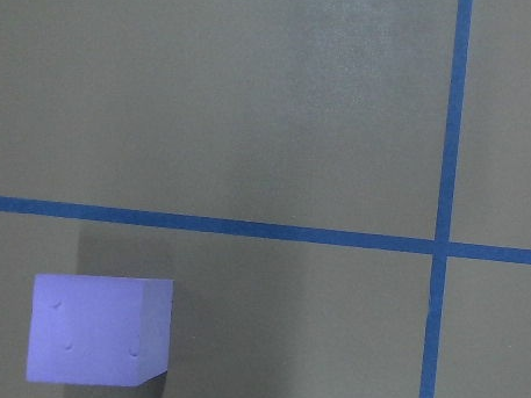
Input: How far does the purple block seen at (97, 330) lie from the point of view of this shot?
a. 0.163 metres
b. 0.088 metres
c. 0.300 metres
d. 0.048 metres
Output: c
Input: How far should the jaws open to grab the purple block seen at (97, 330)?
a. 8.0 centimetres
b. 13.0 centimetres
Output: a
